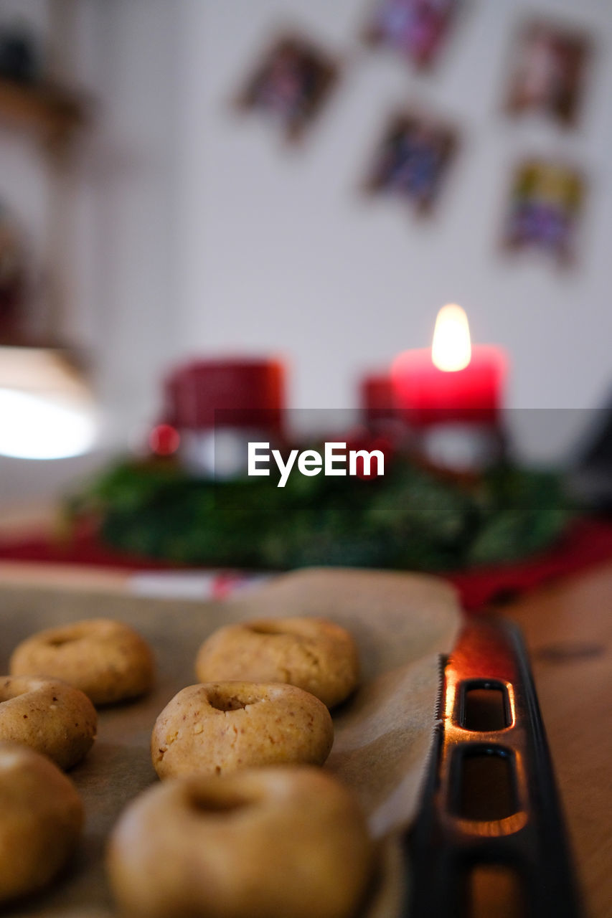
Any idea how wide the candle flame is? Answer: ~0.020 m
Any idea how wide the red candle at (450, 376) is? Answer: ~0.066 m
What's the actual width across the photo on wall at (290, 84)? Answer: ~0.089 m
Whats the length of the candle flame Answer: ~0.040 m
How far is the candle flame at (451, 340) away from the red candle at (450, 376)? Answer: ~0.027 m
